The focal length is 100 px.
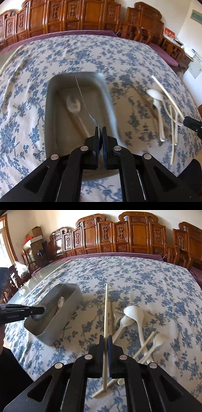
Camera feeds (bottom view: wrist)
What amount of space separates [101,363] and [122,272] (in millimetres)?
424

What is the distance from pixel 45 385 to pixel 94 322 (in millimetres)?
210

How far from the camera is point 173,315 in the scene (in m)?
0.216

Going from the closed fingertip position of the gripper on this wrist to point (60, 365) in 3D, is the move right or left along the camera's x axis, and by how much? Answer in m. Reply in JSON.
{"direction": "left", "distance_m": 0.042}

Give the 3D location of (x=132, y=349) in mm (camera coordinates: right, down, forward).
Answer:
(67, 82, 186)

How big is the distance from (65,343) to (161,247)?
53.43 inches

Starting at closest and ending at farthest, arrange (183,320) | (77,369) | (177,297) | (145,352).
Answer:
(77,369)
(145,352)
(183,320)
(177,297)

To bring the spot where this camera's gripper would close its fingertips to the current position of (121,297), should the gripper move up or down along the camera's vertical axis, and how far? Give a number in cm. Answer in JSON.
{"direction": "up", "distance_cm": 8.6}

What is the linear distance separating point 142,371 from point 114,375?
0.025m

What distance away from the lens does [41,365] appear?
18.5 cm

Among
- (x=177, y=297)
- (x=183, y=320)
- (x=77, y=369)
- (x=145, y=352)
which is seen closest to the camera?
(x=77, y=369)

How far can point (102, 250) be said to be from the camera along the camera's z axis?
1.202 m

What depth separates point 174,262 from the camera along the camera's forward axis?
0.512 m

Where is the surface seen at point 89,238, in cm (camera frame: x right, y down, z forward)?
(-18.5, -110.9, 113.8)

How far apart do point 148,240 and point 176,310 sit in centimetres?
114.7

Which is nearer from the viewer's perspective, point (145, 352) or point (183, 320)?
point (145, 352)

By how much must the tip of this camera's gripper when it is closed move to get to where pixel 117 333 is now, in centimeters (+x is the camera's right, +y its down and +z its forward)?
(3.0, 1.1, 8.7)

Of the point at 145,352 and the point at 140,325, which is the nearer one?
the point at 145,352

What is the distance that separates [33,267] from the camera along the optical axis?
1362 millimetres

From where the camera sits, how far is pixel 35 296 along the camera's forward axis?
43.2cm

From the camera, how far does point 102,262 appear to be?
0.565 metres

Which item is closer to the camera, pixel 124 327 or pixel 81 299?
pixel 124 327

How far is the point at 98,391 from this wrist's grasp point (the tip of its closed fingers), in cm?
11.4

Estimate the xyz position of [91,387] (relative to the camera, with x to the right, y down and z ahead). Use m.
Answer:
(-0.020, 0.150, 0.144)

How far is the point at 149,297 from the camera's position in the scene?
0.282 m

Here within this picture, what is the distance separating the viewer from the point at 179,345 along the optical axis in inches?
6.25

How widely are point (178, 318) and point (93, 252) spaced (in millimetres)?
1432
